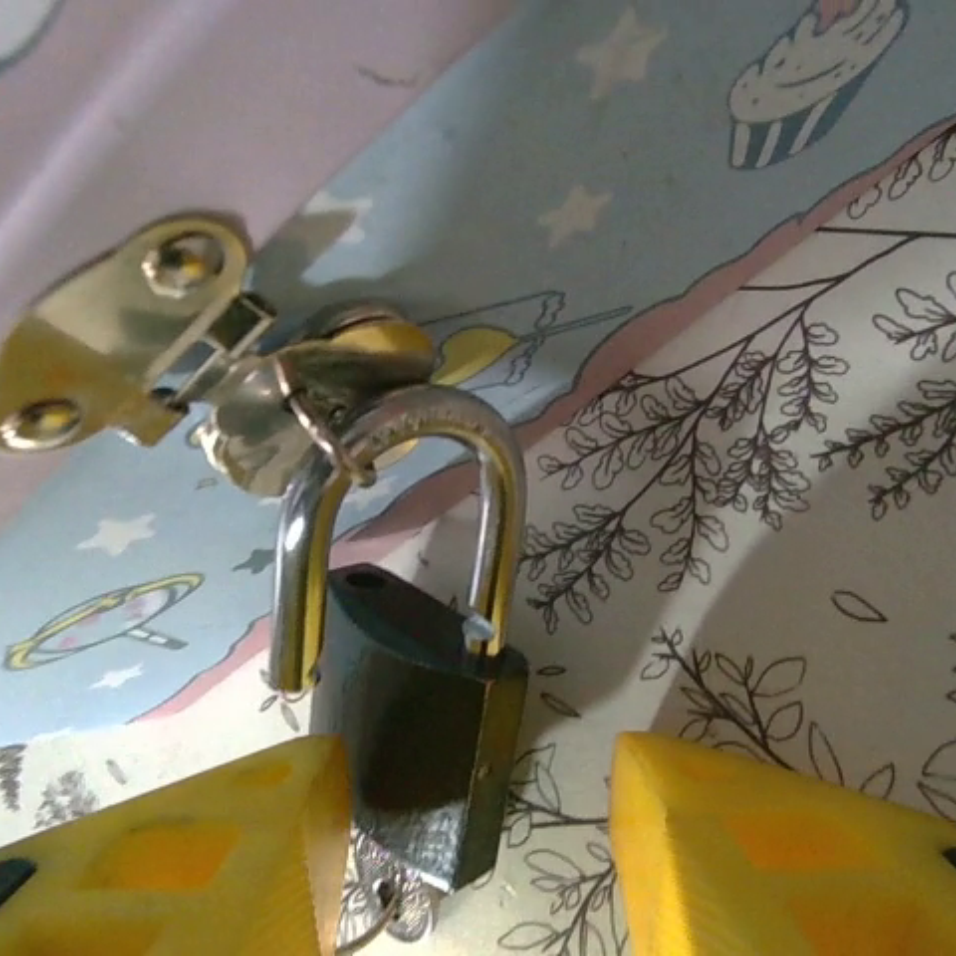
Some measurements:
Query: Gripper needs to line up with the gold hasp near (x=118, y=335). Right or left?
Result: Left
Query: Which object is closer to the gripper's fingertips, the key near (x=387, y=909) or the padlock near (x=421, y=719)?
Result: The padlock
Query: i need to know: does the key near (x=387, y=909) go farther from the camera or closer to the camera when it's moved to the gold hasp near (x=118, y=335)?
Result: Closer
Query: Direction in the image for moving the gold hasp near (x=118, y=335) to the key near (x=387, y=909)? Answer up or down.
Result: Down
